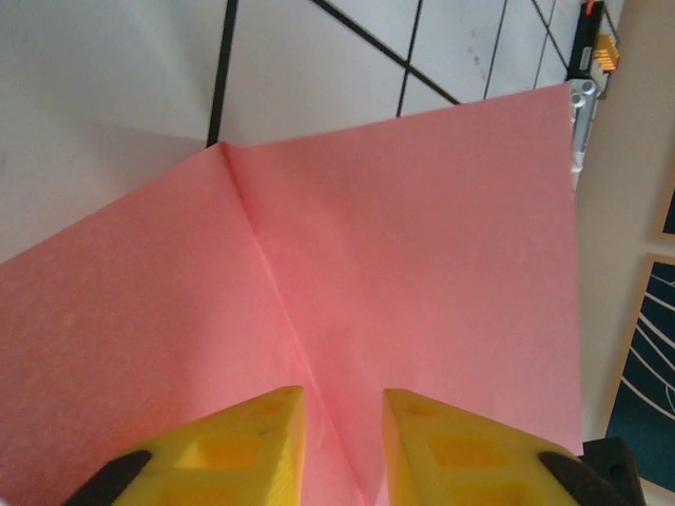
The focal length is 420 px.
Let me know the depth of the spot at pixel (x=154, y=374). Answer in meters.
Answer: 0.120 meters
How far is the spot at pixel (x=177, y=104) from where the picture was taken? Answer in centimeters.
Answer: 11.6 centimeters
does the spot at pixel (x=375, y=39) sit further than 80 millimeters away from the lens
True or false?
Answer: true
